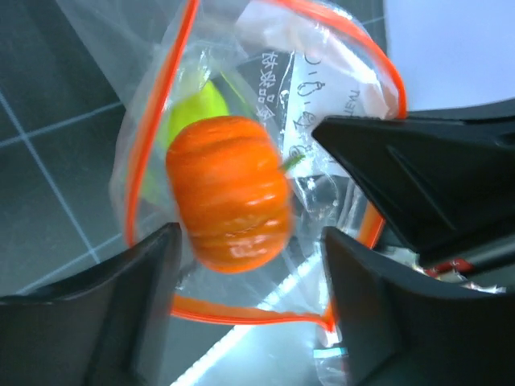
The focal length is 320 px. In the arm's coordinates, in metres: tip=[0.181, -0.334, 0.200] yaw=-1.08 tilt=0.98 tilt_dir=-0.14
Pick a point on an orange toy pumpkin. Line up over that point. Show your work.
Orange toy pumpkin: at (229, 193)
Going straight down, the gripper lands at: (117, 192)
Offset right in the picture ~ -0.007 m (measured parallel to the ground, though from here the point appears right of the landing spot)
Offset up in the picture ~ 0.019 m
Picture right, in the arm's axes = (cos(yaw), sin(yaw)) = (cos(-1.08), sin(-1.08)) = (0.471, -0.882)
Picture up, in the arm's axes = (-sin(yaw), cos(yaw)) = (0.882, 0.471)
Move = offset right * picture right + offset up * picture up = -0.007 * (0.471, -0.882) + 0.019 * (0.882, 0.471) = (0.013, 0.015) m
New position = tip + move = (0.181, -0.334) + (0.013, 0.015) = (0.194, -0.319) m
Length of the move = sqrt(0.013**2 + 0.015**2) = 0.01985 m
Already lined up (within 0.02 m)? 0.01985 < 0.02, so yes
